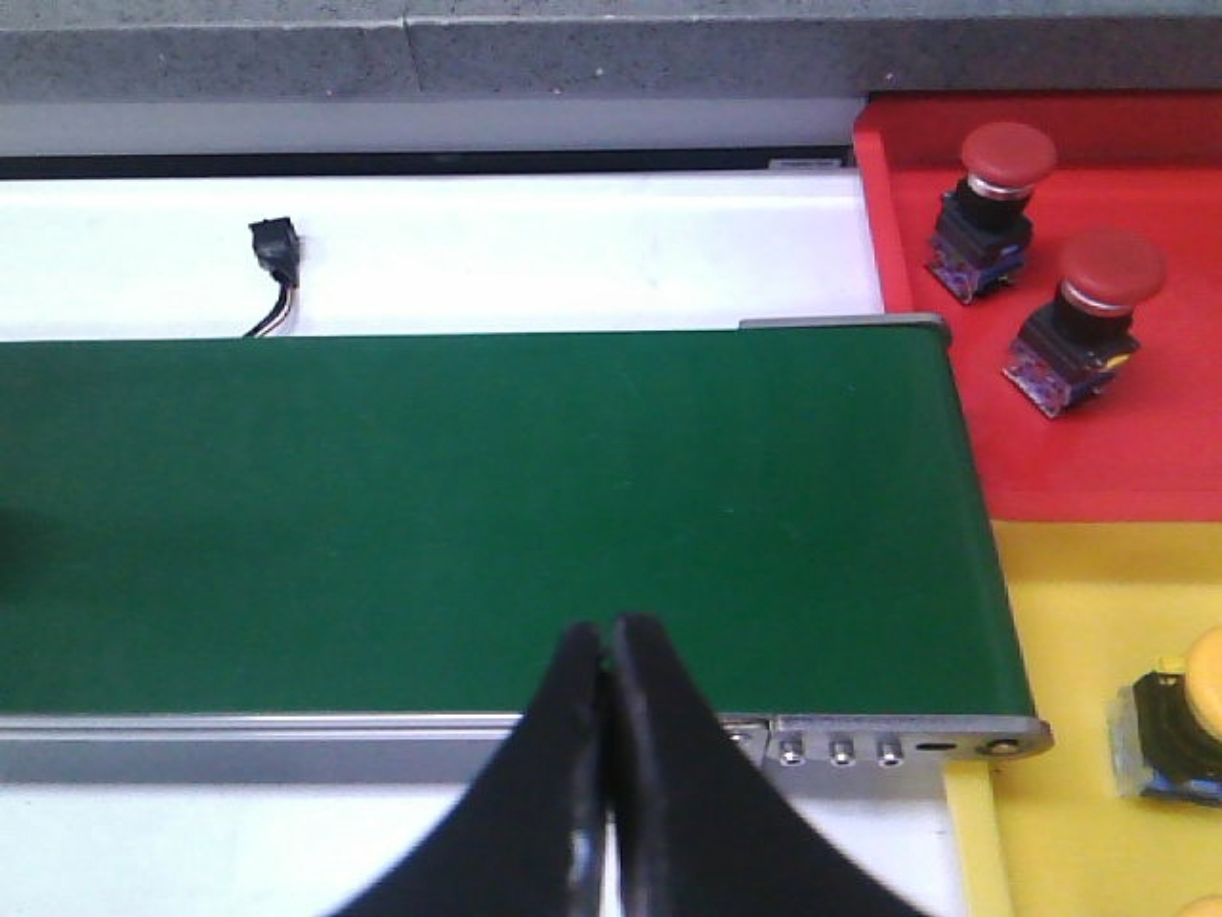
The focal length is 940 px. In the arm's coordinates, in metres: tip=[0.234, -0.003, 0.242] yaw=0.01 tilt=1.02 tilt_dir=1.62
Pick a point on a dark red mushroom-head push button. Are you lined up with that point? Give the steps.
Dark red mushroom-head push button: pixel (982, 230)
Spot straight below the gripper: below the picture
Error right in the picture ≈ 0.151 m
Error up in the picture ≈ 0.279 m
Picture right, in the arm's axes = (cos(yaw), sin(yaw)) = (cos(0.01), sin(0.01)) = (1.000, 0.010)
Picture up, in the arm's axes = (-sin(yaw), cos(yaw)) = (-0.010, 1.000)
Move = error right × picture right + error up × picture up = 0.151 × (1.000, 0.010) + 0.279 × (-0.010, 1.000) = (0.148, 0.281) m
New position = tip + move = (0.234, -0.003) + (0.148, 0.281) = (0.382, 0.278) m
Length of the move = √(0.148² + 0.281²) = 0.318 m
Lined up (within 0.02 m)? 0.318 ≥ 0.02, so no
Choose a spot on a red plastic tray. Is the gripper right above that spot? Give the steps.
Red plastic tray: pixel (1135, 453)
Spot straight below the gripper: below the picture
Error right in the picture ≈ 0.199 m
Error up in the picture ≈ 0.186 m
Picture right, in the arm's axes = (cos(yaw), sin(yaw)) = (cos(0.01), sin(0.01)) = (1.000, 0.010)
Picture up, in the arm's axes = (-sin(yaw), cos(yaw)) = (-0.010, 1.000)
Move = error right × picture right + error up × picture up = 0.199 × (1.000, 0.010) + 0.186 × (-0.010, 1.000) = (0.197, 0.188) m
New position = tip + move = (0.234, -0.003) + (0.197, 0.188) = (0.431, 0.185) m
Length of the move = √(0.197² + 0.188²) = 0.272 m
Lined up (within 0.02 m)? 0.272 ≥ 0.02, so no
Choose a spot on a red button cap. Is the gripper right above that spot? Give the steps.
Red button cap: pixel (1007, 153)
Spot straight below the gripper: below the picture
Error right in the picture ≈ 0.154 m
Error up in the picture ≈ 0.283 m
Picture right, in the arm's axes = (cos(yaw), sin(yaw)) = (cos(0.01), sin(0.01)) = (1.000, 0.010)
Picture up, in the arm's axes = (-sin(yaw), cos(yaw)) = (-0.010, 1.000)
Move = error right × picture right + error up × picture up = 0.154 × (1.000, 0.010) + 0.283 × (-0.010, 1.000) = (0.151, 0.285) m
New position = tip + move = (0.234, -0.003) + (0.151, 0.285) = (0.385, 0.282) m
Length of the move = √(0.151² + 0.285²) = 0.323 m
Lined up (within 0.02 m)? 0.323 ≥ 0.02, so no
